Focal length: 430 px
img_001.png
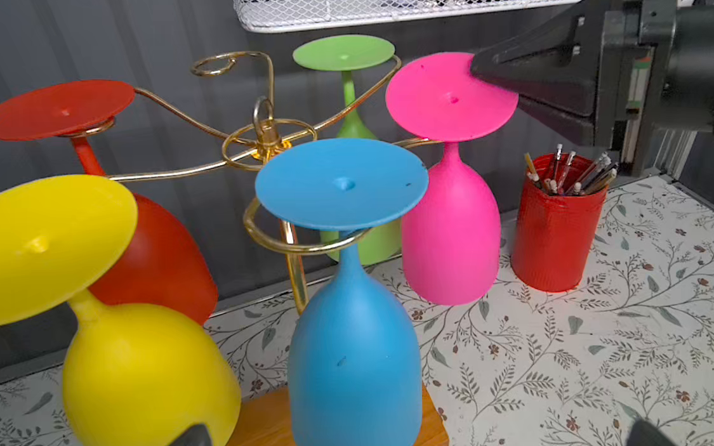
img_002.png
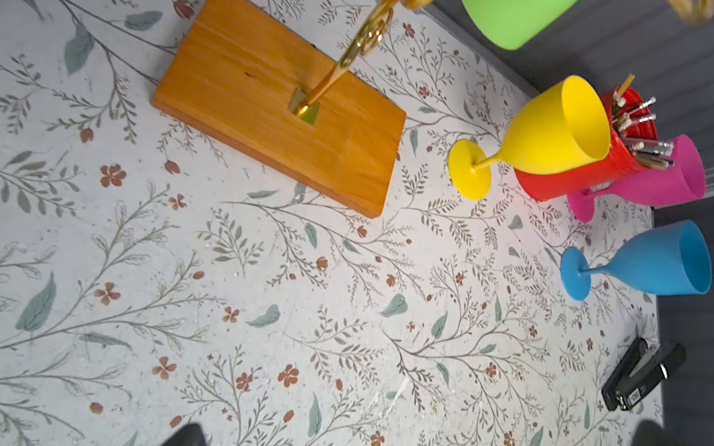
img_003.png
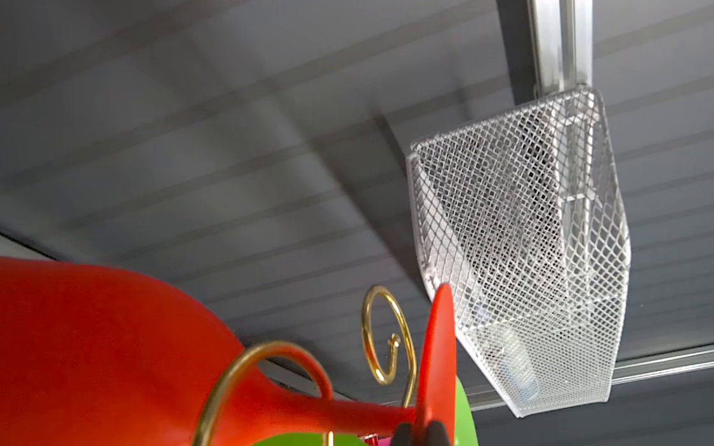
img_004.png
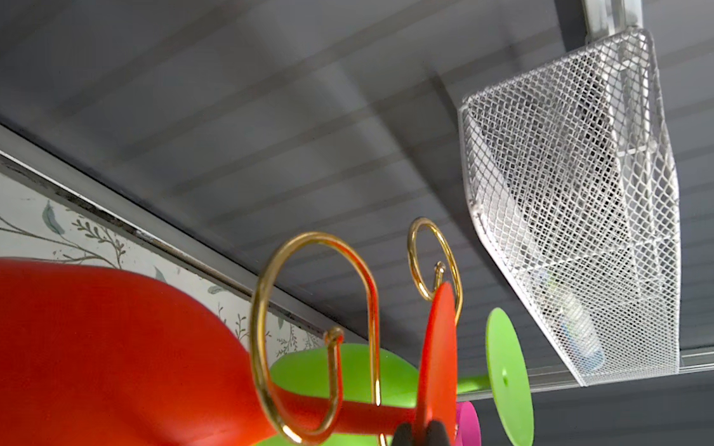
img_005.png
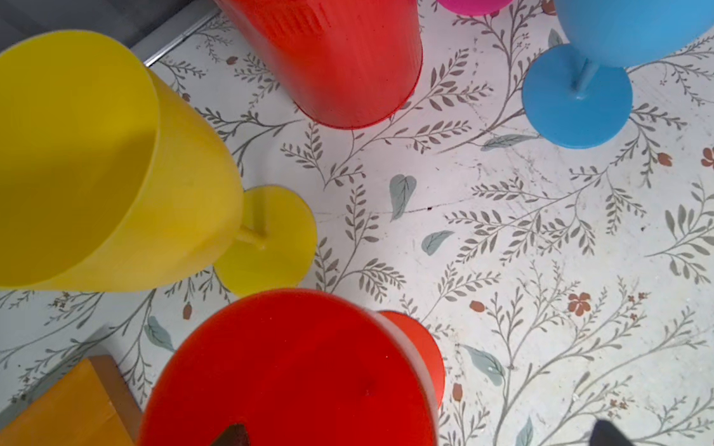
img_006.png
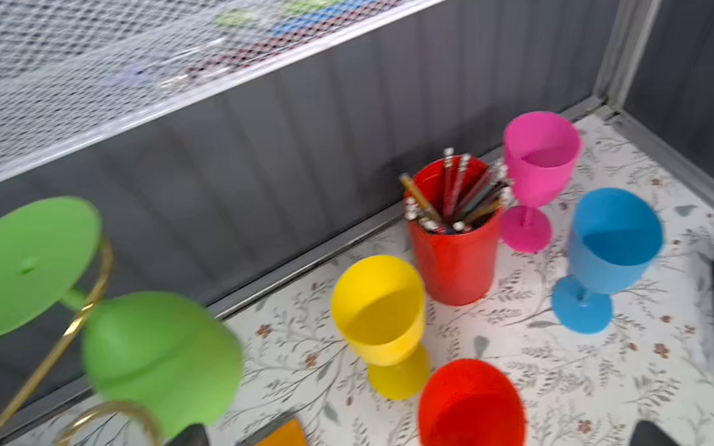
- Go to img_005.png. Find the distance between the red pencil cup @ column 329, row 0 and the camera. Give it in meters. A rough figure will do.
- around 0.19 m
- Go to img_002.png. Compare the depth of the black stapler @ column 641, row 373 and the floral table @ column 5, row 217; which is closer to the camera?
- the floral table
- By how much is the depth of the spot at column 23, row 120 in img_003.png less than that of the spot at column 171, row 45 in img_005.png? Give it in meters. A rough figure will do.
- 0.06 m
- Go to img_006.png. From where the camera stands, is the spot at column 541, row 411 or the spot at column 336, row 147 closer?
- the spot at column 541, row 411
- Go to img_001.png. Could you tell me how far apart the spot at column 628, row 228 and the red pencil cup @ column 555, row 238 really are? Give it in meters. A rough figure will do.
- around 0.24 m
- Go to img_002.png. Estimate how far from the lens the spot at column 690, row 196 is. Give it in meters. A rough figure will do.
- around 0.49 m
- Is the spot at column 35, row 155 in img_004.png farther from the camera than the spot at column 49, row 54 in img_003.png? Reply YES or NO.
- YES
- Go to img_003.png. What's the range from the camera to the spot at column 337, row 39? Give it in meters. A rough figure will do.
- around 0.26 m
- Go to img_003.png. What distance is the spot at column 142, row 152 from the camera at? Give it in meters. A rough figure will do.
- around 0.34 m
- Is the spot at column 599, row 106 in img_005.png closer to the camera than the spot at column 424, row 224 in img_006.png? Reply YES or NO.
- YES
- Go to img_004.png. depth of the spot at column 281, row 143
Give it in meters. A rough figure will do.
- around 0.40 m
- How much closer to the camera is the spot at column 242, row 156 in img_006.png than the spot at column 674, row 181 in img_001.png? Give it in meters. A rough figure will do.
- 0.27 m
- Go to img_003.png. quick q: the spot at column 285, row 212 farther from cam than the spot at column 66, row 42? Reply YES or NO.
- YES
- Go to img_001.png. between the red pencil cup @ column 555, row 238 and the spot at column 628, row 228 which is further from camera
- the spot at column 628, row 228
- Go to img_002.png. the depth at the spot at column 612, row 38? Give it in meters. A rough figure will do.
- around 0.55 m
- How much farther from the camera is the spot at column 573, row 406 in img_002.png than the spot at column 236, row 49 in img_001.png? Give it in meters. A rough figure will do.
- 0.07 m
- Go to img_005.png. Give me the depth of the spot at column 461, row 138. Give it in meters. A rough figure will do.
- around 0.29 m
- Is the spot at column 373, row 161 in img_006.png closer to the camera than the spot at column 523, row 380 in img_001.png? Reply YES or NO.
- NO
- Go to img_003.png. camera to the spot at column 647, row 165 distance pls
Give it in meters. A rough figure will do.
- around 0.34 m
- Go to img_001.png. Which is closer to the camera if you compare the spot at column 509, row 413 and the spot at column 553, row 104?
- the spot at column 553, row 104
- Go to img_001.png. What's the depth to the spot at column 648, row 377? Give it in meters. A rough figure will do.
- around 0.46 m
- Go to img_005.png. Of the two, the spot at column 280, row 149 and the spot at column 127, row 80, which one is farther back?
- the spot at column 280, row 149
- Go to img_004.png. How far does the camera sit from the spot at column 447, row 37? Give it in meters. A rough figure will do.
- around 0.29 m
